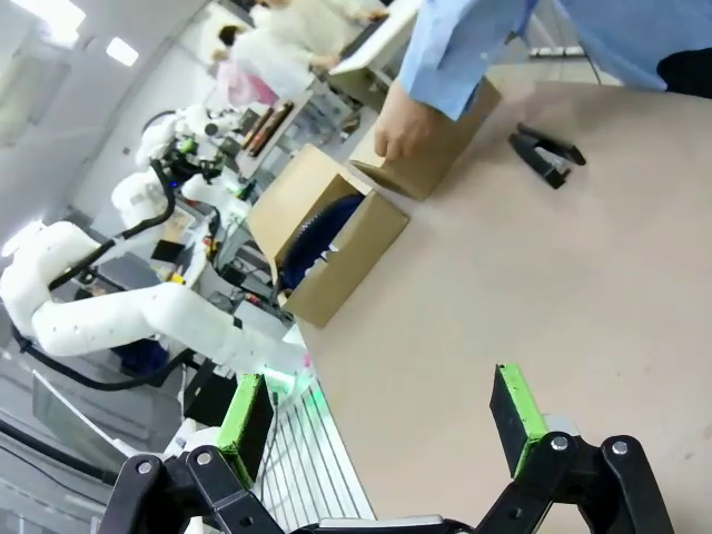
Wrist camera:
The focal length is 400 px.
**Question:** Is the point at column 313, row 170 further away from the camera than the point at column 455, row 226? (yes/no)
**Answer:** yes

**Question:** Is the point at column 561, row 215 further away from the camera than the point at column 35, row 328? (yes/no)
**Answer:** no

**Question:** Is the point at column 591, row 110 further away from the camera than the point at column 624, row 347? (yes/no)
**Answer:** yes

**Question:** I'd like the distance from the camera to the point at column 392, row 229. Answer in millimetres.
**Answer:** 643 mm

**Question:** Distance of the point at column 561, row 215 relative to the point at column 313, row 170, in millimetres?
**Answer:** 559 mm

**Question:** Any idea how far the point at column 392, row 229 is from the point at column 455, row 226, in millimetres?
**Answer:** 122 mm

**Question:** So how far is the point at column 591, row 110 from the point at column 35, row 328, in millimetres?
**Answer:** 1028 mm

